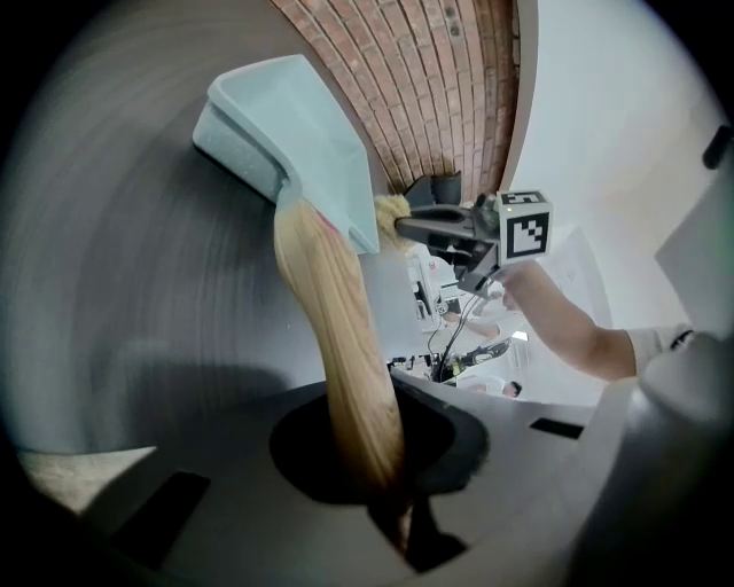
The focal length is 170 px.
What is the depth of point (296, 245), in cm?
7.1
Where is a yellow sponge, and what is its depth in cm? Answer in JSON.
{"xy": [391, 209], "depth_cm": 21.0}
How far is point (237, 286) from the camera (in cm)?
6.5
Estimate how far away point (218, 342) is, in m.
0.05
